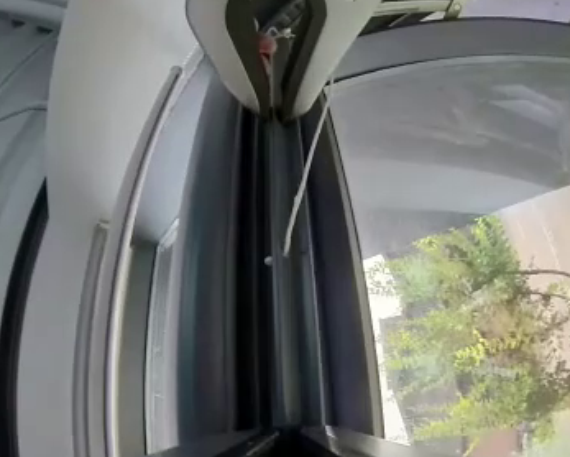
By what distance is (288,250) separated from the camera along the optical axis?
5.10 inches

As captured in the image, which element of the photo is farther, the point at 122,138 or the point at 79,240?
the point at 79,240

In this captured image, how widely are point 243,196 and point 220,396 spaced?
0.110 meters

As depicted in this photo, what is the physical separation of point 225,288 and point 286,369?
0.050 metres

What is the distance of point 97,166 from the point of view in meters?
0.519

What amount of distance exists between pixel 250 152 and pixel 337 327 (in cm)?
12.2

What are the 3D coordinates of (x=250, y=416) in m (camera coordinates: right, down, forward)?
(-0.017, 0.084, 0.091)

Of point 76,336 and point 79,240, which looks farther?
point 79,240

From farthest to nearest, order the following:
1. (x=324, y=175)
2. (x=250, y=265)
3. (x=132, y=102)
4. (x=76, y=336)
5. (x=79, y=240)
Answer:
1. (x=79, y=240)
2. (x=76, y=336)
3. (x=132, y=102)
4. (x=324, y=175)
5. (x=250, y=265)

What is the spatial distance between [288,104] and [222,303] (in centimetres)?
13.8

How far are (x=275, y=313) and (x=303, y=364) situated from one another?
2.8cm

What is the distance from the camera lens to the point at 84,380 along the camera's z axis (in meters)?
0.442

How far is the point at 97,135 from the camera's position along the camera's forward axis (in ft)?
1.495

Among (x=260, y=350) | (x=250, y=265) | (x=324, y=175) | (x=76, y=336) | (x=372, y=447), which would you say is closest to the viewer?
(x=372, y=447)

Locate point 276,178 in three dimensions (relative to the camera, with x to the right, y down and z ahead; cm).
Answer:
(-0.5, -2.9, 14.9)

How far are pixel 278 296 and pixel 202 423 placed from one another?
0.234 feet

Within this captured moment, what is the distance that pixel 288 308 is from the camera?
0.115m

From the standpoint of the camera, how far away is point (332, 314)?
0.120 meters

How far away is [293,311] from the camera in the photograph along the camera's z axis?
0.115m

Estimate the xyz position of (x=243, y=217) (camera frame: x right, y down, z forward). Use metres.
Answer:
(-0.023, -0.006, 0.143)

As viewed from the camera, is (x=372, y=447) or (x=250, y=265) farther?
(x=250, y=265)

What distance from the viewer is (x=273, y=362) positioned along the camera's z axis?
0.101 meters

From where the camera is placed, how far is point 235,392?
3.81 inches
